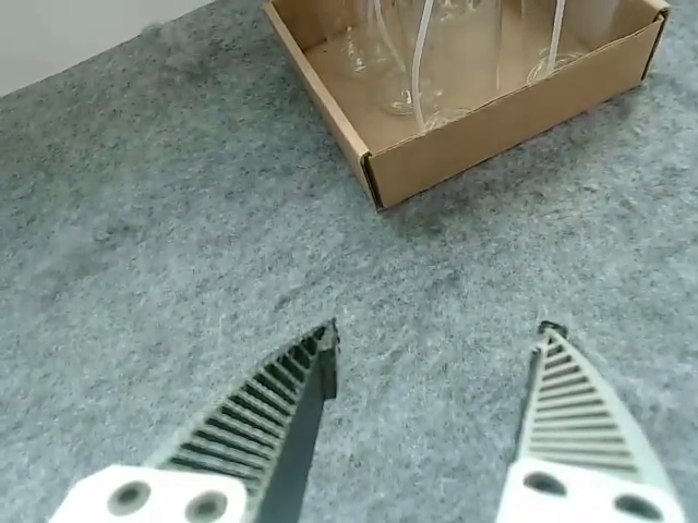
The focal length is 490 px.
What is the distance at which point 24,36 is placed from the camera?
37.1cm

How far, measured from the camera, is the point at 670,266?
0.655 feet

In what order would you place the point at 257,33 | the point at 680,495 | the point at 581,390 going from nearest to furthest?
the point at 581,390 → the point at 680,495 → the point at 257,33

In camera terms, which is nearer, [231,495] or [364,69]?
[231,495]

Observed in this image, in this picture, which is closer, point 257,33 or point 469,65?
point 469,65

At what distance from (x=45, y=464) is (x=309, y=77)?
221 millimetres

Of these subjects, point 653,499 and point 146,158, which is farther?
point 146,158

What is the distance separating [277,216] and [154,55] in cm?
20.1

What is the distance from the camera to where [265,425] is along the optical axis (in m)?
0.09

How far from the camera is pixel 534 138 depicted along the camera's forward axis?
0.25 meters

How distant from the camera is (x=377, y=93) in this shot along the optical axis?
0.954ft

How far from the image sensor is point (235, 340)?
0.23m

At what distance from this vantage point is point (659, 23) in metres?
0.21

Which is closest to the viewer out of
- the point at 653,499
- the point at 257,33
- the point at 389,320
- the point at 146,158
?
the point at 653,499

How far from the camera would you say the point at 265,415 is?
0.315 feet

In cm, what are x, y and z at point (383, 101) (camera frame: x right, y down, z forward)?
(2.0, -9.3, 28.6)

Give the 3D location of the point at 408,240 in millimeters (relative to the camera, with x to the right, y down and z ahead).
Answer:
(29, -10, 236)

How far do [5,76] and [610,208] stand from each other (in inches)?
17.30

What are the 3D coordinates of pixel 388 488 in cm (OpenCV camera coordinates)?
(1.5, 8.5, 18.4)

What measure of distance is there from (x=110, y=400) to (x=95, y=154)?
6.96 inches

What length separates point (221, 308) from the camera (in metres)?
0.24

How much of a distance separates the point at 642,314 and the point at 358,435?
0.398 ft

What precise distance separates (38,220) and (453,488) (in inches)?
11.28
